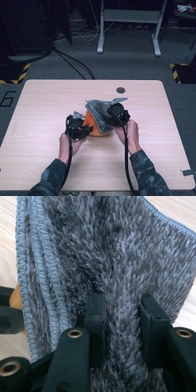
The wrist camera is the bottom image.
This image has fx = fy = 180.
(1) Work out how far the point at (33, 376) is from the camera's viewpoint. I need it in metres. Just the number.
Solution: 0.063
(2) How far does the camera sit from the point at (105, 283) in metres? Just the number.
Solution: 0.092
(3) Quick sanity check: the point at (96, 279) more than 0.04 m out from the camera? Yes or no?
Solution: Yes.
